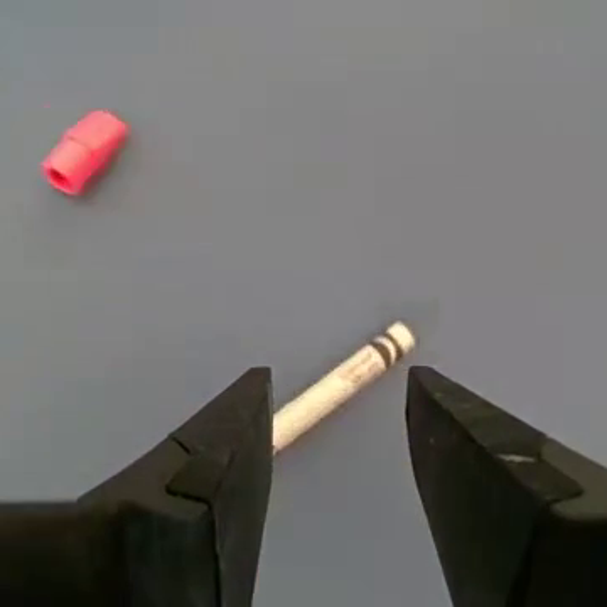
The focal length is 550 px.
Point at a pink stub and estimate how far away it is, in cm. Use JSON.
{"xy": [88, 144], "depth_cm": 15.0}
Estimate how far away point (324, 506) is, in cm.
15.6
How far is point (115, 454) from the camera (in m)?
0.150
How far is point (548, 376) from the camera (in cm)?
17.0
